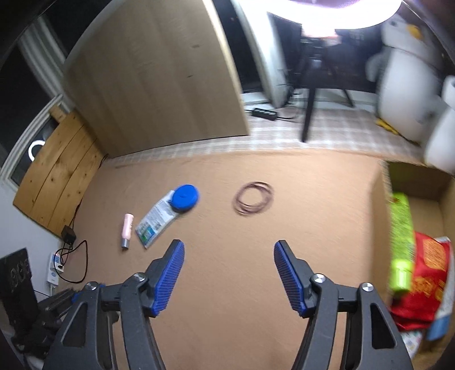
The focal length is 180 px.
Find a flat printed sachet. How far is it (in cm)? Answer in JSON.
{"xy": [155, 223], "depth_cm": 29.2}
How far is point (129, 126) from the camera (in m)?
0.415
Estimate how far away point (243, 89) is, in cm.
40.2
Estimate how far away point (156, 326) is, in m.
0.197
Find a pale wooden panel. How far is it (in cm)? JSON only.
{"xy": [159, 74], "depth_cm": 28.0}
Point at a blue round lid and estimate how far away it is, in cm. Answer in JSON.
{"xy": [185, 197], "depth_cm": 28.9}
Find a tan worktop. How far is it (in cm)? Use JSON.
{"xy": [313, 199], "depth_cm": 22.6}
